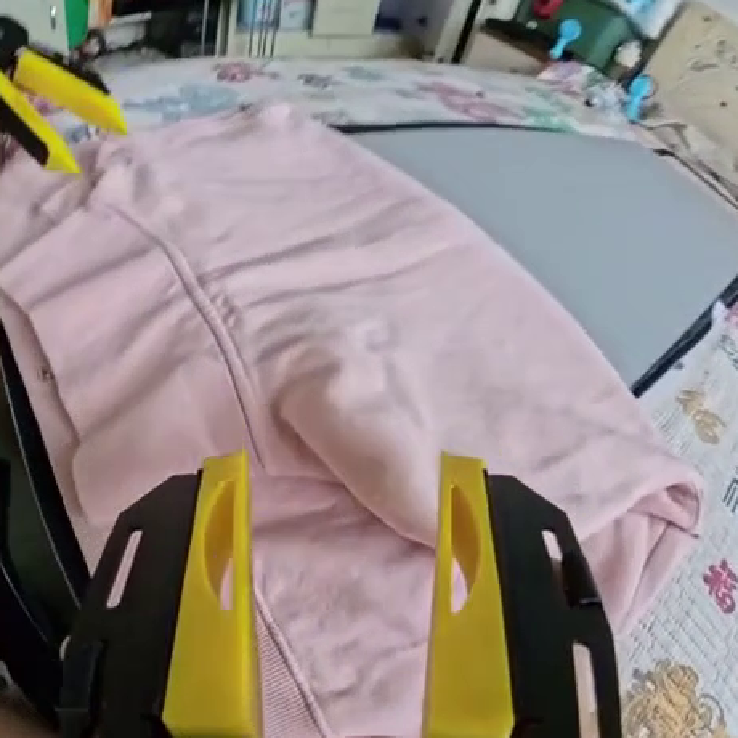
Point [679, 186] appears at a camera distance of 1433 millimeters.
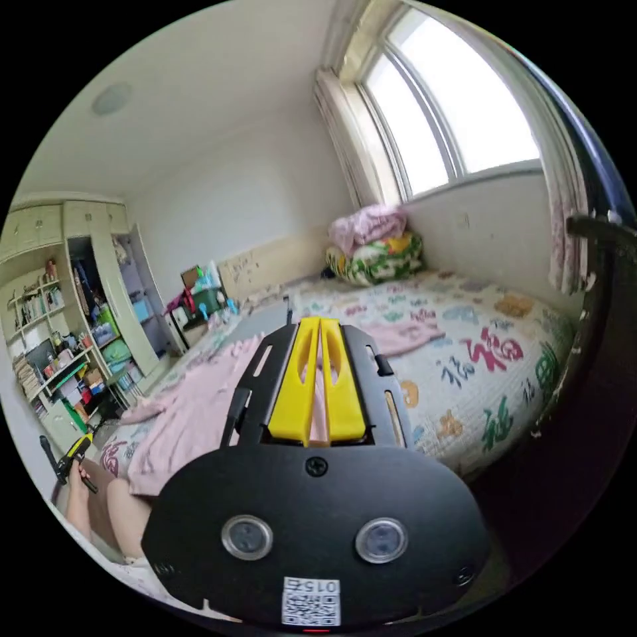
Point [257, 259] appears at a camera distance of 3379 millimeters.
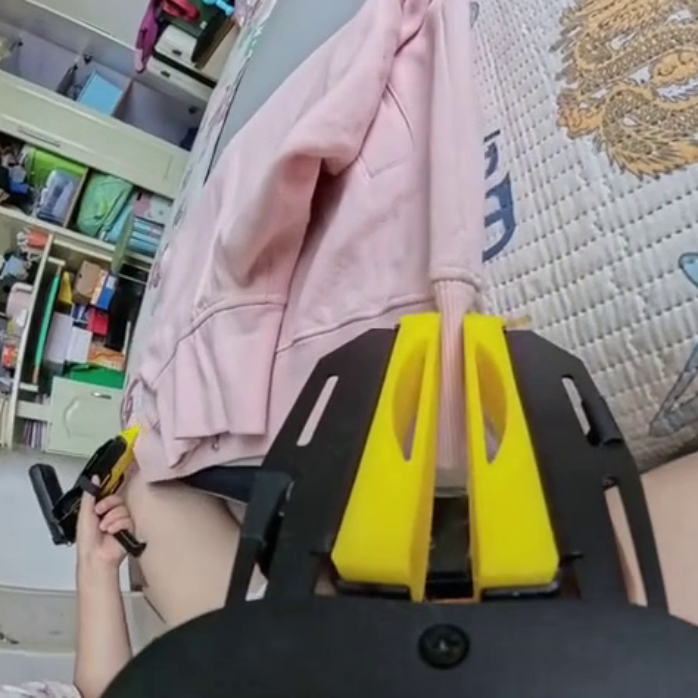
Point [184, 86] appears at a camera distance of 3090 millimeters.
